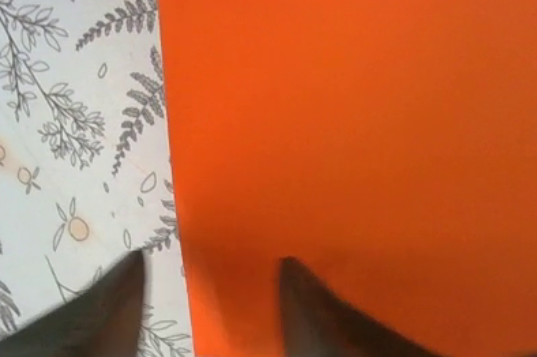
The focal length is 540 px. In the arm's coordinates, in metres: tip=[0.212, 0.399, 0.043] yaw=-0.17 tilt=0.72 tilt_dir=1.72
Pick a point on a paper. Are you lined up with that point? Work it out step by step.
Paper: at (405, 76)
Going straight down, the gripper lands at: (230, 244)
Error right in the picture ≈ 0.050 m
Error up in the picture ≈ 0.051 m
Picture right, in the arm's axes = (cos(yaw), sin(yaw)) = (cos(-0.17), sin(-0.17)) = (0.986, -0.169)
Picture up, in the arm's axes = (-sin(yaw), cos(yaw)) = (0.169, 0.986)
Move = error right * picture right + error up * picture up = 0.050 * (0.986, -0.169) + 0.051 * (0.169, 0.986) = (0.058, 0.042) m
Target = tip + move = (0.212, 0.399) + (0.058, 0.042) = (0.270, 0.441) m
Distance to move = sqrt(0.058^2 + 0.042^2) = 0.072 m
Lined up (within 0.02 m)? 0.072 >= 0.02, so no
